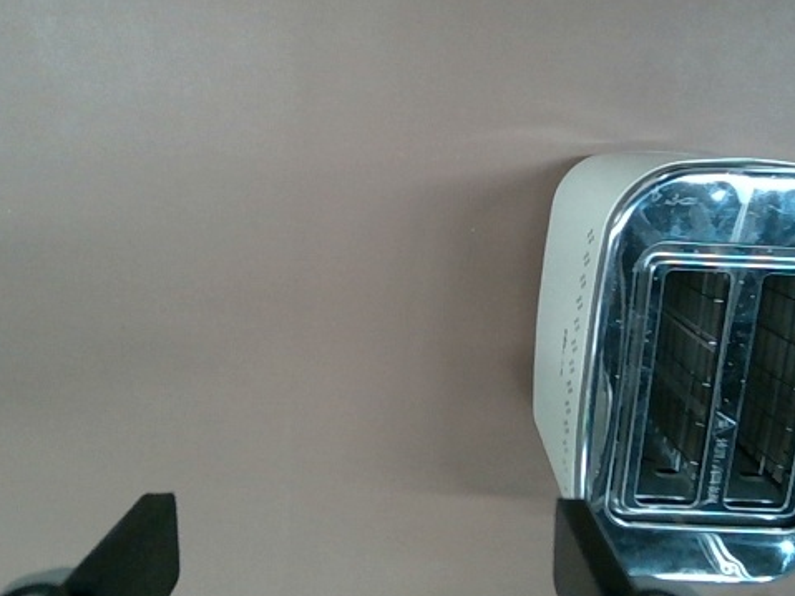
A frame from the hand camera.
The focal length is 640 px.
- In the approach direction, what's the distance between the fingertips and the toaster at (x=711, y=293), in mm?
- Approximately 200 mm.
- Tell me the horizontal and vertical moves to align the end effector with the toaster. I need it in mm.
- 180 mm to the right, 28 mm up.
